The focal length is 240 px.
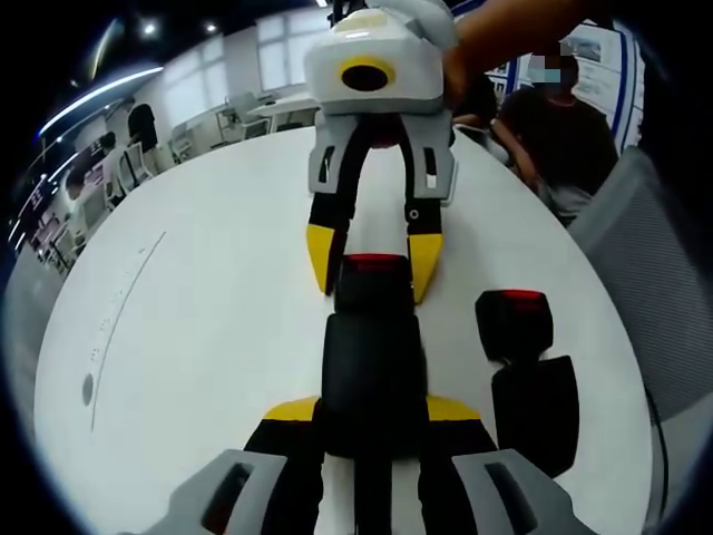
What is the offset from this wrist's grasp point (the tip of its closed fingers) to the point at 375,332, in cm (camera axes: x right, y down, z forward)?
(0.1, -3.4, 0.2)

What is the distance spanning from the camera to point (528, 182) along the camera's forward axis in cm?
61.5

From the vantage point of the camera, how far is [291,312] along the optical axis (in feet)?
0.536

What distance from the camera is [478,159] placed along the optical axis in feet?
1.138

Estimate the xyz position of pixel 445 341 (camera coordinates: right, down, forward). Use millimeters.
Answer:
(52, 38, 145)

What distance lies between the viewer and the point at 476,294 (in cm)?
16.8

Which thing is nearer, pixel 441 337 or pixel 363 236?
pixel 441 337

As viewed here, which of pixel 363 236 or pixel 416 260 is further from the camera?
pixel 363 236

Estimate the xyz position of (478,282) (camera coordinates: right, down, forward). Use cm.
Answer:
(9.0, -0.1, 17.5)

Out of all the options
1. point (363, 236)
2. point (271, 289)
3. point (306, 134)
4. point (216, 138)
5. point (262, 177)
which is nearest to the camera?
point (271, 289)

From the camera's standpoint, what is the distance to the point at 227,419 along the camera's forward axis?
11.3 centimetres

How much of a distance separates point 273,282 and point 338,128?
128 mm

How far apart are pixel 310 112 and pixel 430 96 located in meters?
2.442

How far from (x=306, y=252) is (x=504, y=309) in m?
0.162

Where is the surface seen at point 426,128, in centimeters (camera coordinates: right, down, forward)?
(3.8, -9.8, 12.2)

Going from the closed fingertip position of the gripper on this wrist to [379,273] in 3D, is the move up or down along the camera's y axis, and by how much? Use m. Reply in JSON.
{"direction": "up", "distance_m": 0.065}

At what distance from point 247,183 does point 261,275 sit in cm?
21.5

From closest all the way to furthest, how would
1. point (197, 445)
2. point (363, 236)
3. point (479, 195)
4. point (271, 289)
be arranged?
point (197, 445)
point (271, 289)
point (363, 236)
point (479, 195)

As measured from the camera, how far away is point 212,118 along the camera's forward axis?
2312 mm

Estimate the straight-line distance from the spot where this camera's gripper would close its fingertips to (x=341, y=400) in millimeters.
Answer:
25

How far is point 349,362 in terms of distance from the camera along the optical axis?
0.357 feet

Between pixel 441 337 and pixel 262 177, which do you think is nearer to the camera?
pixel 441 337

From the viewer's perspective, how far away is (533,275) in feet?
0.581

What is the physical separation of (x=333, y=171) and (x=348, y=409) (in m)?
0.141

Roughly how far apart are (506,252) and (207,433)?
11.24 inches

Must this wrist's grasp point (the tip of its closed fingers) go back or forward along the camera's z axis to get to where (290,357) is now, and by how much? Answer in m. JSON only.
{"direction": "forward", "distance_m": 0.027}

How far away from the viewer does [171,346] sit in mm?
143
